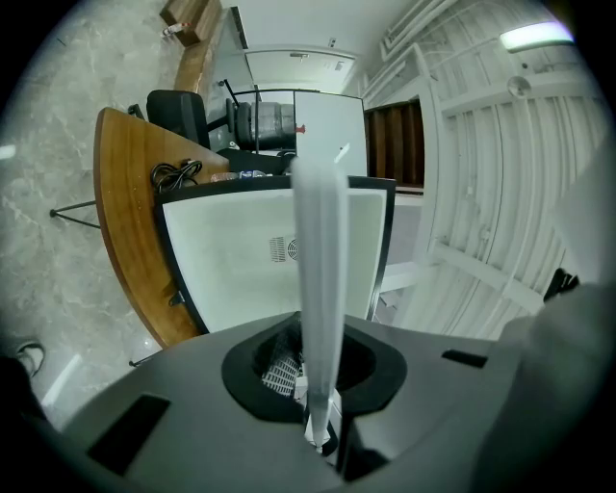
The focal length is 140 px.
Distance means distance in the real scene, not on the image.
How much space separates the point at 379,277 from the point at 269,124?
241.2cm

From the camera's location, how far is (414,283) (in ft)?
5.464

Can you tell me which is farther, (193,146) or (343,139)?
(343,139)

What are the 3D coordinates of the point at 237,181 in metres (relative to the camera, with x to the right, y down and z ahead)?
(-0.106, -0.094, 0.194)

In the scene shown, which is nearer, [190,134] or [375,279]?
[375,279]

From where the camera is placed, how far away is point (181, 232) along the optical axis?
0.233 meters

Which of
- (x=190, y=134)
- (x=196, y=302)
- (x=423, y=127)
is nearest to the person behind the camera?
(x=196, y=302)

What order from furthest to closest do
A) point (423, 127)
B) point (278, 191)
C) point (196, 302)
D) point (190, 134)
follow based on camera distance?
point (423, 127) → point (190, 134) → point (196, 302) → point (278, 191)

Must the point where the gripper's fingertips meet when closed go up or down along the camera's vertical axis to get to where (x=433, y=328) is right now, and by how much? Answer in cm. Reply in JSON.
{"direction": "down", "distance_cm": 122.6}

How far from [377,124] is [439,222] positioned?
1.658 m

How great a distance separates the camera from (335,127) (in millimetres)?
1440

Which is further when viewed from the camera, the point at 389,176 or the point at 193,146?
the point at 389,176

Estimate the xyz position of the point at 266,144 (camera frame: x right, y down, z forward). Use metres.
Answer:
(-0.616, -1.454, 1.830)

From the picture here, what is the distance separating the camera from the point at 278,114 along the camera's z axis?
5.494 feet

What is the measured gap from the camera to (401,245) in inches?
77.14

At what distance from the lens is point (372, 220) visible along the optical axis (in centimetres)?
26.5

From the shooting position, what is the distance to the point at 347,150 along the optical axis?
5.030 feet

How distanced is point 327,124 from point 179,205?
1871mm

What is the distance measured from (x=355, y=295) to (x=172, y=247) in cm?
42.3

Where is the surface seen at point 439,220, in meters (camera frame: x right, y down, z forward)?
(1.533, -0.289, 1.354)

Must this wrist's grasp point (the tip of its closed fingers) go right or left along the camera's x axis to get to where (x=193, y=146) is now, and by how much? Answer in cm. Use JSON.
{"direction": "left", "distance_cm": 34.5}

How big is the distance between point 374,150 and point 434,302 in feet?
7.984

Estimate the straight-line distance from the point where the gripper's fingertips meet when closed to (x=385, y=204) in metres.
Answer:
0.230

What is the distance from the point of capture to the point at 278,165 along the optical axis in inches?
39.28

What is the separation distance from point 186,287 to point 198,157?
0.387 metres

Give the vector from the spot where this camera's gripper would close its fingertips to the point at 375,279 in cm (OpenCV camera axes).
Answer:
(14.3, 2.6, 19.5)

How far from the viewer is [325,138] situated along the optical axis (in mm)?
1476
